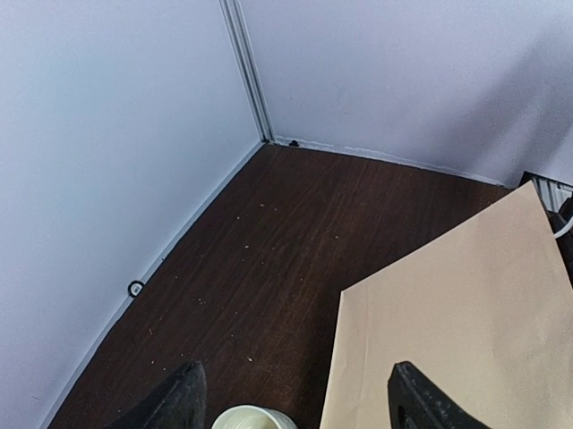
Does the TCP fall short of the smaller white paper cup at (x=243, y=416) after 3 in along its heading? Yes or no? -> yes
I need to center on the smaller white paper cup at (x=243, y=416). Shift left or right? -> left
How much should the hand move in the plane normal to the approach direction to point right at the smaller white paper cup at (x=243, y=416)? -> 2.5 in to the left and 9.8 in down
